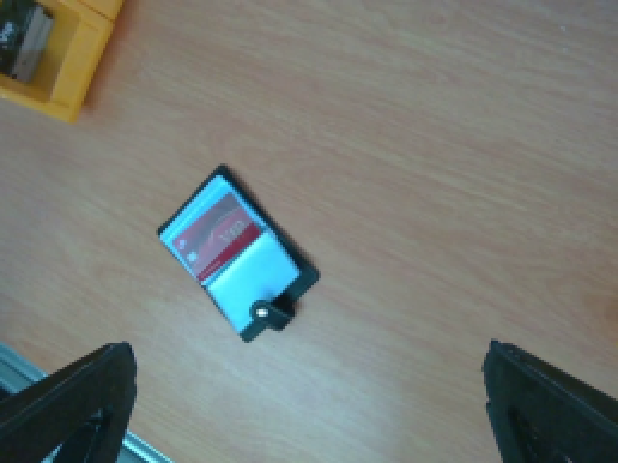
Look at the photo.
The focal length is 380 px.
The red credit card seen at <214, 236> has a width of 5.4 centimeters.
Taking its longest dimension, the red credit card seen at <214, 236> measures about 8.4 centimeters.
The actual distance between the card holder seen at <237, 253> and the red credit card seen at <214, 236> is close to 2.9 centimeters.
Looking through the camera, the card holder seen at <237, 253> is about 38.1 centimeters away.
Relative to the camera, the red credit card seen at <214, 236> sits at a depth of 38.6 centimeters.
